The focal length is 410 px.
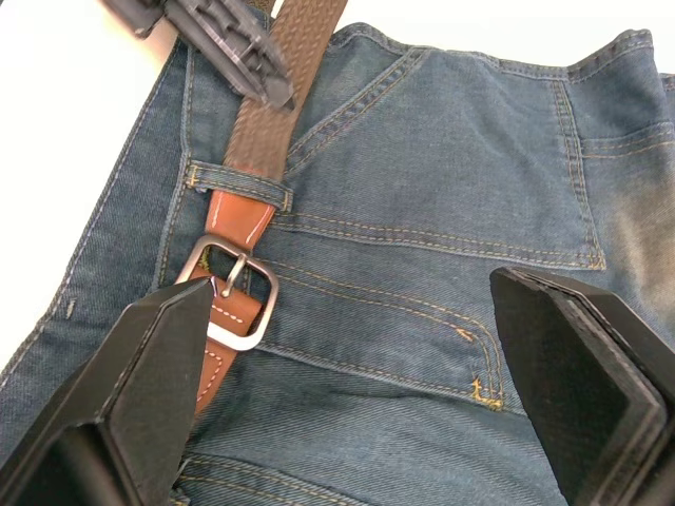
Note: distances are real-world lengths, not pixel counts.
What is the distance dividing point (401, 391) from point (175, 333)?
14.0 centimetres

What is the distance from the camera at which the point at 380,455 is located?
18.0 cm

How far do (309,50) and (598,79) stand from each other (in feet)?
0.699

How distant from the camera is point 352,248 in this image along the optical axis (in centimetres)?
21.9

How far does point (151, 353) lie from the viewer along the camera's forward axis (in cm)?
6.9

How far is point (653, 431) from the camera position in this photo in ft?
0.186

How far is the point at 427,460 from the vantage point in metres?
0.183

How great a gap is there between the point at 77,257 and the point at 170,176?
2.18 inches

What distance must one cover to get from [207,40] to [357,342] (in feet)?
0.535

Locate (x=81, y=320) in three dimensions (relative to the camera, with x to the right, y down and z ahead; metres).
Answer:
(-0.106, 0.030, 0.172)

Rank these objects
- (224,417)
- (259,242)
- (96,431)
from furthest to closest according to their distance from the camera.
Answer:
(259,242)
(224,417)
(96,431)

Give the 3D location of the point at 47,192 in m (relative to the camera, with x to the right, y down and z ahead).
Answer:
(-0.140, -0.028, 0.201)

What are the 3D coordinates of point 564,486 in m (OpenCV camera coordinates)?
(0.040, 0.041, 0.072)

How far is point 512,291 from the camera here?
91mm

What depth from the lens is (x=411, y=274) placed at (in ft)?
0.721

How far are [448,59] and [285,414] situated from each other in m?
0.241

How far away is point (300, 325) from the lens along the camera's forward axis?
19.8cm

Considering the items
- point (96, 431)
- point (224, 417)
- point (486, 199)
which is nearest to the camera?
point (96, 431)

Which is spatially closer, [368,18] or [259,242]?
[259,242]

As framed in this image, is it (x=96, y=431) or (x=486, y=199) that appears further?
(x=486, y=199)

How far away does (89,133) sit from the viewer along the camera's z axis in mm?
215

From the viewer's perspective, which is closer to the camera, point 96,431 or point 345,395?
point 96,431

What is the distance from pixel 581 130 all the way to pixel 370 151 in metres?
0.155
